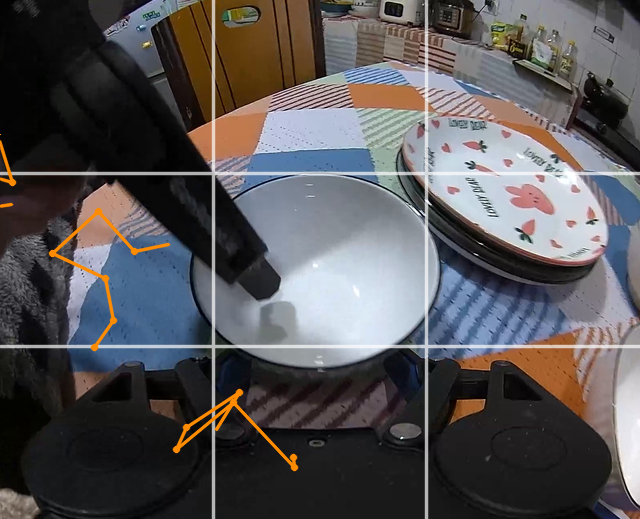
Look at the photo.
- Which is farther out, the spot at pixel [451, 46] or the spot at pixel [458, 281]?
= spot at pixel [451, 46]
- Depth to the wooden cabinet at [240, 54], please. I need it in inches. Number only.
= 21.2
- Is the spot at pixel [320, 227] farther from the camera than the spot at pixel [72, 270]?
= No.
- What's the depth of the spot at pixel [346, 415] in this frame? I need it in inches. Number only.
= 5.7
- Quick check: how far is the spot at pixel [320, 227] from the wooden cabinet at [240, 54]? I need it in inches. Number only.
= 23.5
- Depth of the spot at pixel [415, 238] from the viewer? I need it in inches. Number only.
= 5.7
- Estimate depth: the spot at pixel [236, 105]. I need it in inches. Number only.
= 23.6
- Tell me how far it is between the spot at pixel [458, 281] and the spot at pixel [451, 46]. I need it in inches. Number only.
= 52.9
